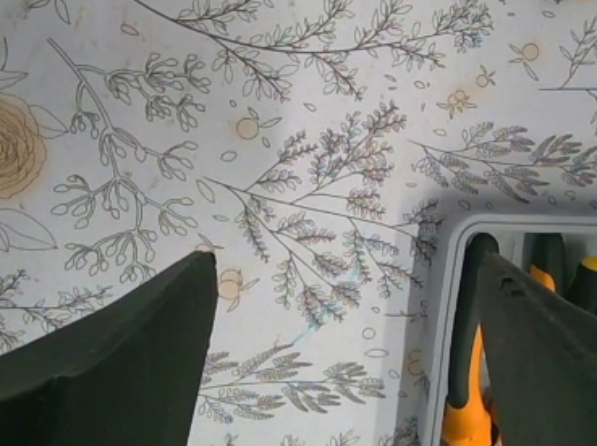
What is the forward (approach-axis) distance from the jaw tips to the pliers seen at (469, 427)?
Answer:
1.8 cm
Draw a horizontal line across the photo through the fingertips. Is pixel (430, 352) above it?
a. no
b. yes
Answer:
a. no
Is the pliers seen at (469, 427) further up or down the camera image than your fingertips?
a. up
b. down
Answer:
b. down
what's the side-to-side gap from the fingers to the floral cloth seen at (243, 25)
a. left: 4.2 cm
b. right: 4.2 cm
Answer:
a. left: 4.2 cm
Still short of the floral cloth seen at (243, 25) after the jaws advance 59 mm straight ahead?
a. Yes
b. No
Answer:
a. Yes
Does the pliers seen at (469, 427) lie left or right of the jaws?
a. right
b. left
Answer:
a. right
